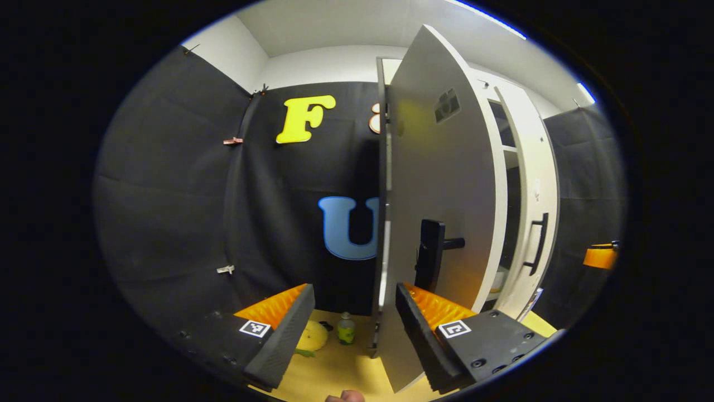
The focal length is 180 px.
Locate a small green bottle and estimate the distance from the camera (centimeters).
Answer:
(346, 328), 50.7 centimeters

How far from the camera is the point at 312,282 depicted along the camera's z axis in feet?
2.587

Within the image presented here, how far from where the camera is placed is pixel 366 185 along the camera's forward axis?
2.657ft

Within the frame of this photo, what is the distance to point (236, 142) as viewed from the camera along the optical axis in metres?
0.742

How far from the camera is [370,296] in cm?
79.8

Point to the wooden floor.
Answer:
(339, 368)

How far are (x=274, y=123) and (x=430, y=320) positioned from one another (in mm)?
1066

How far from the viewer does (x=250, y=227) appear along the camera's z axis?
766 millimetres

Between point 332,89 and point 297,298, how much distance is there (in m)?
1.112

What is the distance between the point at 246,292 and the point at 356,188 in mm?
843

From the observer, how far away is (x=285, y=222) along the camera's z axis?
2.605 feet

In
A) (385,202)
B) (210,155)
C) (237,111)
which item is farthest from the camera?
(237,111)

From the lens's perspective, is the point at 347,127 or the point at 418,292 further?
the point at 347,127

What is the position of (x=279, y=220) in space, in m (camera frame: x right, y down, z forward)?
(-0.364, 0.093, 0.791)

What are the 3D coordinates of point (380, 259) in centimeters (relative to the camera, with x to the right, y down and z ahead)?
(5.0, 13.1, 34.7)

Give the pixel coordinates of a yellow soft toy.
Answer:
(312, 336)

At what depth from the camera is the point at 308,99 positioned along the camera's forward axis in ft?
2.737

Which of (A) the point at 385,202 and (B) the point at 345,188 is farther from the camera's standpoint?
(B) the point at 345,188

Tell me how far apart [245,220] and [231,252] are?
201mm

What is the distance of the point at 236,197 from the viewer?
746 millimetres
